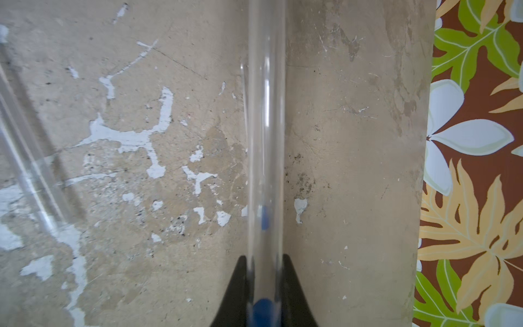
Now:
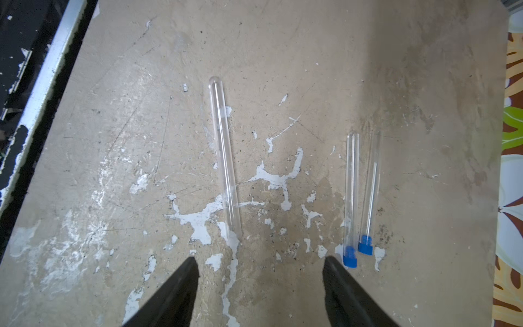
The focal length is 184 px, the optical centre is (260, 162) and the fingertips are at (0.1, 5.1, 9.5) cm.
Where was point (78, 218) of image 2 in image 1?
out of view
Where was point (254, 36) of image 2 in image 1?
out of view
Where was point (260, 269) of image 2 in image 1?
[129, 260]
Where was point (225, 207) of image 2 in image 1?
[38, 190]
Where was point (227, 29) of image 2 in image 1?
out of view
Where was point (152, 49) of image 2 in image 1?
out of view
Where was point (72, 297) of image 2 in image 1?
out of view
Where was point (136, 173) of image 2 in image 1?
out of view
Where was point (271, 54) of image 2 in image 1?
out of view
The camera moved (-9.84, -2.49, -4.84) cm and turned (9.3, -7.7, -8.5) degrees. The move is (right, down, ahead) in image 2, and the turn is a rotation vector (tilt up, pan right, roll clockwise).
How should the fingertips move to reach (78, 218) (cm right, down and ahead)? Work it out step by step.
Same point in image 1: out of view, so can't triangulate
Depth by eye ≈ 14.9 cm
Right of the camera ≈ -14.8 cm
Down from the camera ≈ 4.2 cm
Offset = (right, down, depth) - fingertips = (-14.8, 4.2, 14.9) - (0.1, 5.1, 9.5) = (-14.9, -0.9, 5.4) cm
Between the fingers? no
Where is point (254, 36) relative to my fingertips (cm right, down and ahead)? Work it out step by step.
Same point in image 1: out of view, so can't triangulate
Depth by eye ≈ 20.8 cm
Right of the camera ≈ -0.7 cm
Down from the camera ≈ -13.4 cm
Offset = (right, down, depth) - fingertips = (-0.7, -13.4, 20.8) - (0.1, 5.1, 9.5) = (-0.8, -18.5, 11.3) cm
Between the fingers? no
